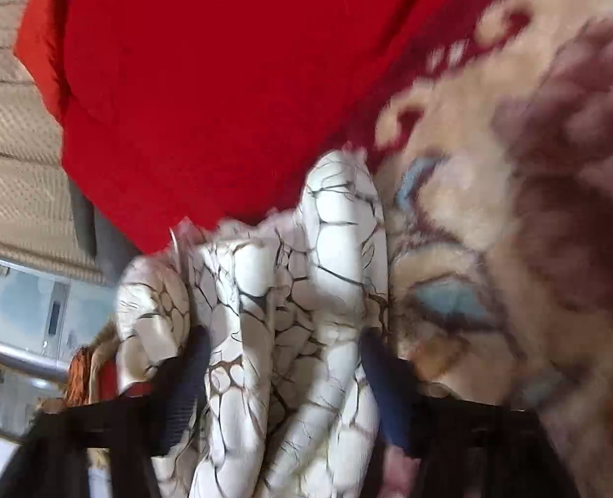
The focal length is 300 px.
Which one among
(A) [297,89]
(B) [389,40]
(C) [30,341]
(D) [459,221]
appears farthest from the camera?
(C) [30,341]

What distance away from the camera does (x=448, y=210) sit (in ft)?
0.48

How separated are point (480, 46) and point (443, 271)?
137 millimetres

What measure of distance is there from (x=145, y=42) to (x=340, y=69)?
304 millimetres

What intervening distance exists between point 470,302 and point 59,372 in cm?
159.8

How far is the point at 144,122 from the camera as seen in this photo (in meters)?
0.43

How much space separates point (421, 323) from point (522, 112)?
11.5 centimetres

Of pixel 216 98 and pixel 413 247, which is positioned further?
pixel 216 98

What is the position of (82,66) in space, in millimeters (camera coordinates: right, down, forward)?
(-411, -348, 373)

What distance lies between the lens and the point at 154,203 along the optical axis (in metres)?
0.53

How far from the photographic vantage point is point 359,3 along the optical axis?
205mm

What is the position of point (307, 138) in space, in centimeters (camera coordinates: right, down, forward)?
(0.2, -12.3, 32.3)

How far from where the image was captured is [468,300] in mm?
121

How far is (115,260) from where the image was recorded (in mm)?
886

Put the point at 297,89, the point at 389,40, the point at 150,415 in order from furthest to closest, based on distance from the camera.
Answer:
the point at 297,89 > the point at 389,40 > the point at 150,415

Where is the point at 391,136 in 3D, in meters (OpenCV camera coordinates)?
(0.062, -0.080, 0.201)

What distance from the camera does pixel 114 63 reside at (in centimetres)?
36.2

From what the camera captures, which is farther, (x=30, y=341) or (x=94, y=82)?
(x=30, y=341)

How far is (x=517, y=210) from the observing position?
105 mm

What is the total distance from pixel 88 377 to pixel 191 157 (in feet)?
2.83

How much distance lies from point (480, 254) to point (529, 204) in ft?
0.11

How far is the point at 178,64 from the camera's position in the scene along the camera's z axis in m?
0.33

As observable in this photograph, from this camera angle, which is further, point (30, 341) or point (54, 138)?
point (30, 341)
